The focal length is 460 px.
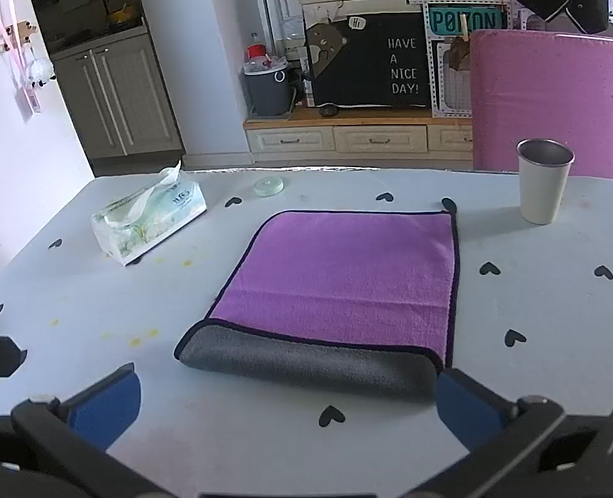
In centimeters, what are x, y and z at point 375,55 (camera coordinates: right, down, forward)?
(34.8, -95.8, 211.1)

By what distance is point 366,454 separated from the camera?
386 millimetres

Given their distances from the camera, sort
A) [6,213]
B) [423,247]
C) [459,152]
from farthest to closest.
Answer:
[459,152] → [6,213] → [423,247]

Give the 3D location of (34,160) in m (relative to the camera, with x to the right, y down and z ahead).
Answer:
(-0.853, -0.284, 1.242)

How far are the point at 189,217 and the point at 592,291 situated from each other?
2.023 feet

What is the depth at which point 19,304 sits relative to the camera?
646 mm

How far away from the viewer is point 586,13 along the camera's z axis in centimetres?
152.1

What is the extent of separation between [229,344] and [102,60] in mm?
2598

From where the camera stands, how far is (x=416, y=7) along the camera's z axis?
1875 millimetres

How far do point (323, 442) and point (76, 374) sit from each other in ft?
1.073

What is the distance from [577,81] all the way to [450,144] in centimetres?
75.5

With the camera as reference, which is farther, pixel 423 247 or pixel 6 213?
pixel 6 213

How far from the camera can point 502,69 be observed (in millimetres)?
1674

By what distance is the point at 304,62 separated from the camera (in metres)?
2.403

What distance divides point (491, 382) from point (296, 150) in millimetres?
2190

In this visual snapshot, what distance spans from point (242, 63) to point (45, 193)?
4.885 feet

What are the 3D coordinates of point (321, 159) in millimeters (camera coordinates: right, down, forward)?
(85, -488, 2471)

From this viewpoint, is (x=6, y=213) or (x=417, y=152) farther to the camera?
(x=417, y=152)

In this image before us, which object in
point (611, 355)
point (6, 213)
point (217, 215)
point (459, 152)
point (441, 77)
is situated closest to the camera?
point (611, 355)

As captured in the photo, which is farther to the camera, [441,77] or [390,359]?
[441,77]

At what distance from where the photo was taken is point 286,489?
0.369 m

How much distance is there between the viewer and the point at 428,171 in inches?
30.08

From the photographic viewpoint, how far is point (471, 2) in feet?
5.758
